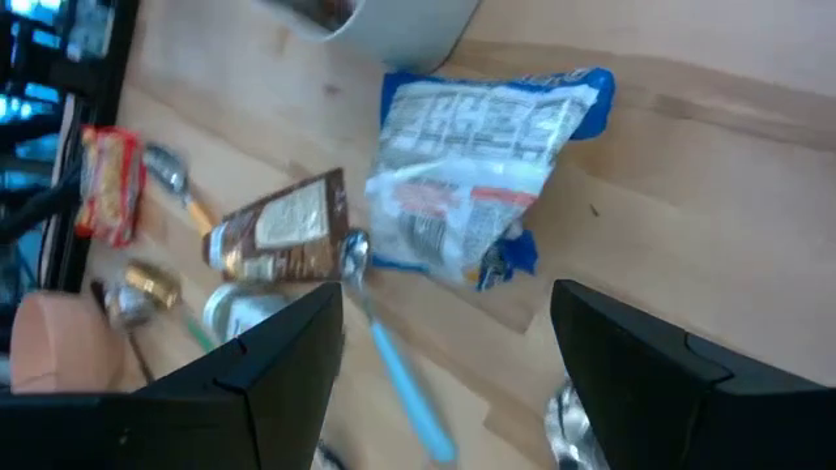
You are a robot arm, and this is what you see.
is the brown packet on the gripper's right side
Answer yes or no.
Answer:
No.
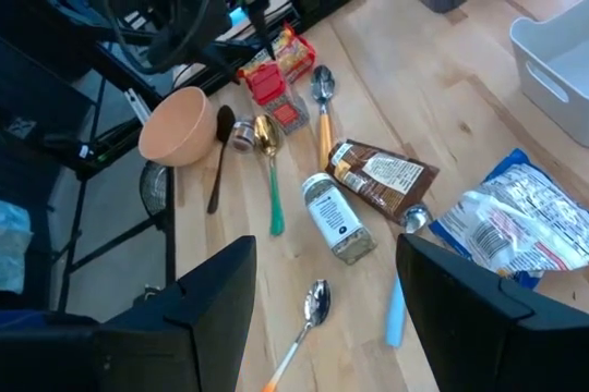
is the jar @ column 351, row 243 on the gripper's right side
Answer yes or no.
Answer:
Yes.
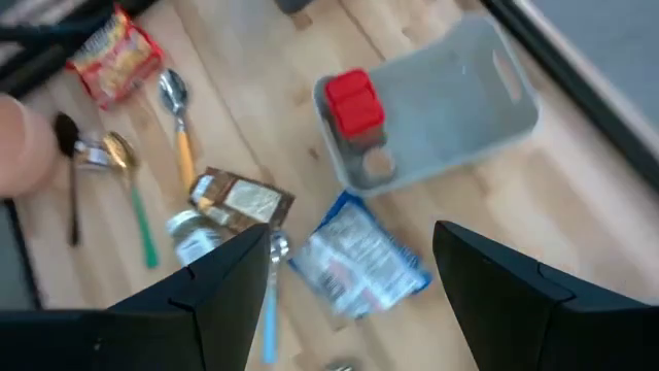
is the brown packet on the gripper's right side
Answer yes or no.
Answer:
No.
